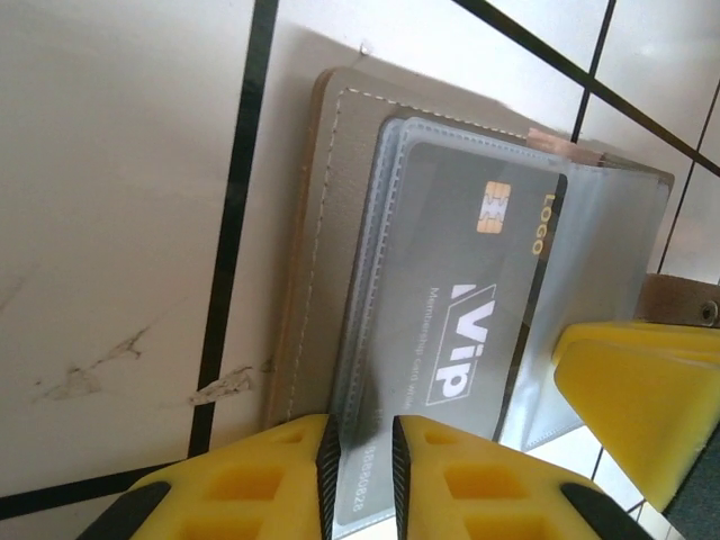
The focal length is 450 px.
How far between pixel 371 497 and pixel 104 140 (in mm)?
90

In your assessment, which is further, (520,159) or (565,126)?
(565,126)

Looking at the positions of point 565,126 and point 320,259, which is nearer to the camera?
point 320,259

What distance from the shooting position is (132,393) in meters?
0.073

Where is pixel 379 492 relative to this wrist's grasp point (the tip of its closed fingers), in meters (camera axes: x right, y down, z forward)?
(0.004, 0.017, 0.010)

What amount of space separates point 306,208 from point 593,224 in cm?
9.0

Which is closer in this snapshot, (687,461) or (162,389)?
(162,389)

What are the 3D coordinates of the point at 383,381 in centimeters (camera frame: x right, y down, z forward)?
(0.5, 2.3, 9.3)

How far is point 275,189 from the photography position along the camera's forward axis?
3.08 inches

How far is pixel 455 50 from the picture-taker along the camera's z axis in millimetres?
95

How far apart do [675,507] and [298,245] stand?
101 millimetres

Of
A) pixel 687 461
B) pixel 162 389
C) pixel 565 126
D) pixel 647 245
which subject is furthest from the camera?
pixel 647 245

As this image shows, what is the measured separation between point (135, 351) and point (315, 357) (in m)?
0.031

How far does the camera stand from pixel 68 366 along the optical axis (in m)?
0.066

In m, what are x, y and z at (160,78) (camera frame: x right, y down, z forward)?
(-0.028, -0.028, 0.063)

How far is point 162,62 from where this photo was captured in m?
0.063

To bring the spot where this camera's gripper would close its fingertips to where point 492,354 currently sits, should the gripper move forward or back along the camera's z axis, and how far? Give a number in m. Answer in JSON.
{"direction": "forward", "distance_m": 0.018}

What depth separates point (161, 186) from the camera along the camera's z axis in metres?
0.067

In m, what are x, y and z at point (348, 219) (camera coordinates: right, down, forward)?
(-0.002, -0.010, 0.081)

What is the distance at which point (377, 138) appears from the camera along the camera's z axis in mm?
80

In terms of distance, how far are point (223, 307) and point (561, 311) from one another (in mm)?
98

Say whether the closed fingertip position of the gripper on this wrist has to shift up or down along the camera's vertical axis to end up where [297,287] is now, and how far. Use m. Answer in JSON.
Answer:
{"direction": "up", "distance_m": 0.031}

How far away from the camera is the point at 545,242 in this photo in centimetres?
11.2

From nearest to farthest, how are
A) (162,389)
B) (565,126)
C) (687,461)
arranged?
(162,389), (687,461), (565,126)

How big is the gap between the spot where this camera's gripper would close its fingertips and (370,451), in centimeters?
0.7

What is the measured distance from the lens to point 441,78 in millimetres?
94

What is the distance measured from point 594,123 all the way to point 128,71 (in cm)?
12.9
